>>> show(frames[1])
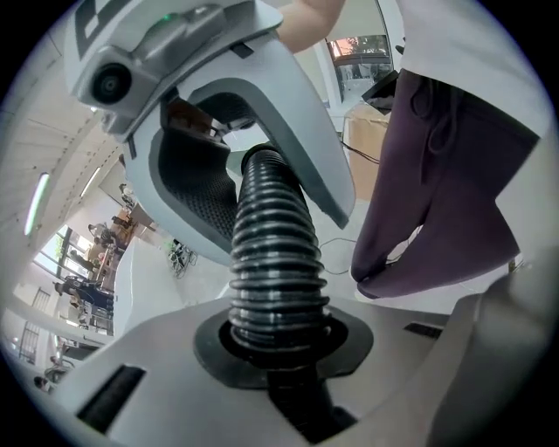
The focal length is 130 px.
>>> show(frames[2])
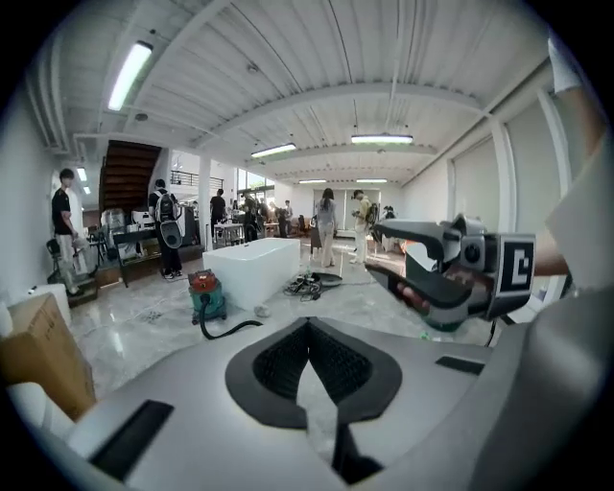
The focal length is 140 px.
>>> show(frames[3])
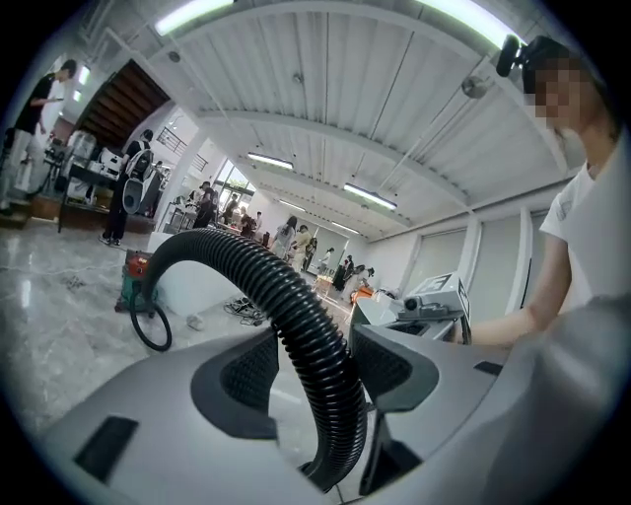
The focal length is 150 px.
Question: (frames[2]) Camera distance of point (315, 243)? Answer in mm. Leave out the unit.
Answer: 3880

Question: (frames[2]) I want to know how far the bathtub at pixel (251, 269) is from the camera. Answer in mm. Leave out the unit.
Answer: 1392

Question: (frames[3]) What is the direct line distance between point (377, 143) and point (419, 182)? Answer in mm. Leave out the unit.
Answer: 1082

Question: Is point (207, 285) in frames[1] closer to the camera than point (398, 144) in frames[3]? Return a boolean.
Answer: true

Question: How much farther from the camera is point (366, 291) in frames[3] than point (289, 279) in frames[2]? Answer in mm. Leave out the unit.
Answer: 1905

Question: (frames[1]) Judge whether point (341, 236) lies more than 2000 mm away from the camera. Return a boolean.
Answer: false

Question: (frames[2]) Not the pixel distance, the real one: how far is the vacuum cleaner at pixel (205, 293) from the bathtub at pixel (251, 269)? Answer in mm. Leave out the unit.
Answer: 489

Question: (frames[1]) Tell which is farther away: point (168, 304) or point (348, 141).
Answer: point (168, 304)

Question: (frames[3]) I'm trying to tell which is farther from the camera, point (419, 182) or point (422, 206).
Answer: point (422, 206)

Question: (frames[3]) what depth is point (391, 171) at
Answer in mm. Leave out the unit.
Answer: 2289

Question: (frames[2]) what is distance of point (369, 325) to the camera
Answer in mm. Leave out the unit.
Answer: 1237

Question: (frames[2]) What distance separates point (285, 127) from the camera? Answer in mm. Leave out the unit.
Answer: 2488

